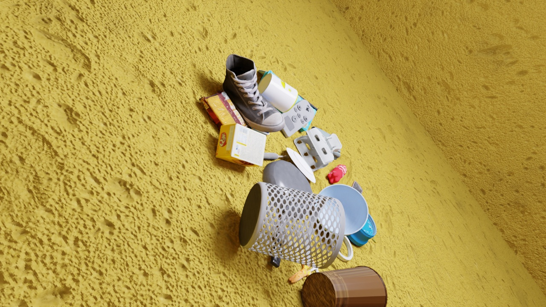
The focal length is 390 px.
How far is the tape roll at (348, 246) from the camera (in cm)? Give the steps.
Opposite edges: (346, 236), (339, 258)
Actual size parallel to the image plane ≈ 6.8 cm
Size in the image = √((346 - 339)² + (258 - 236)²) = 23 px
Depth = focal length × actual size / size in the image = 390 × 6.8 / 23 = 115.3 cm
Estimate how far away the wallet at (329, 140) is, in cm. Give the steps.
Opposite edges: (314, 126), (338, 157)
Actual size parallel to the image plane ≈ 13.8 cm
Size in the image = √((338 - 314)² + (157 - 126)²) = 39 px
Depth = focal length × actual size / size in the image = 390 × 13.8 / 39 = 138.0 cm
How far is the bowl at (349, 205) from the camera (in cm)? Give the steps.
Opposite edges: (330, 185), (358, 230)
Actual size parallel to the image plane ≈ 15.4 cm
Size in the image = √((358 - 330)² + (230 - 185)²) = 53 px
Depth = focal length × actual size / size in the image = 390 × 15.4 / 53 = 113.3 cm
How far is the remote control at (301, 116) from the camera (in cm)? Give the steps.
Opposite edges: (283, 134), (315, 109)
Actual size parallel to the image plane ≈ 13.3 cm
Size in the image = √((315 - 283)² + (134 - 109)²) = 41 px
Depth = focal length × actual size / size in the image = 390 × 13.3 / 41 = 126.5 cm
